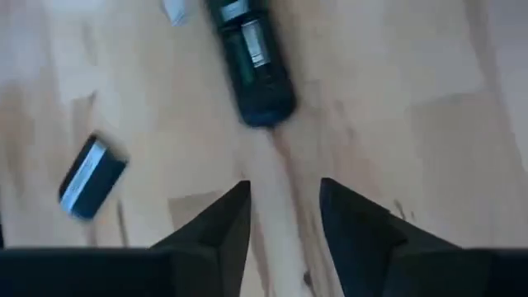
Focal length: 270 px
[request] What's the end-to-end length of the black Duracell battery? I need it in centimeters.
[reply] around 6.1 centimeters
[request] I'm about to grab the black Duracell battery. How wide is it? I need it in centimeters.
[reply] around 3.6 centimeters
